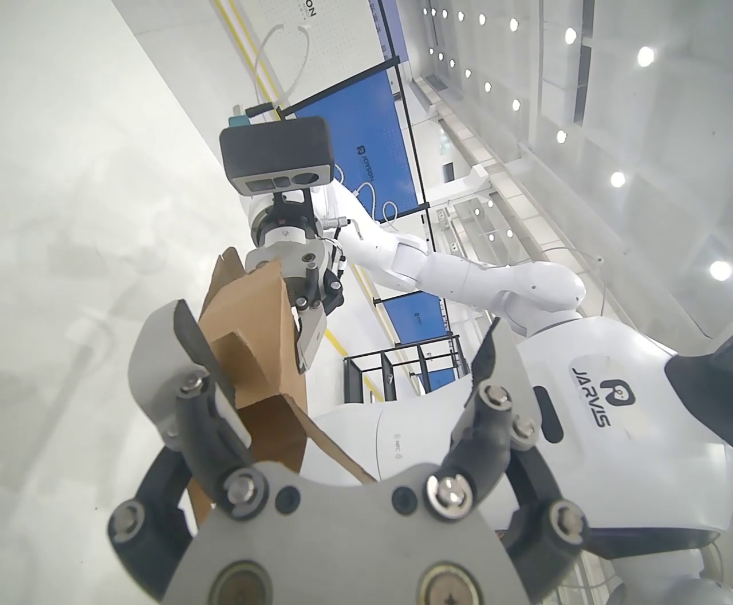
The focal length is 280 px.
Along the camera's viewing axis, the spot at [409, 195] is 308 cm out.
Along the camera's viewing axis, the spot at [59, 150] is 27 cm out.
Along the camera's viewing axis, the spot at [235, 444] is 7 cm out.
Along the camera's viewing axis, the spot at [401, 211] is 322 cm out.
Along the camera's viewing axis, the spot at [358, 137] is 270 cm out.
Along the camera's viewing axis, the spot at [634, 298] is 349 cm out.
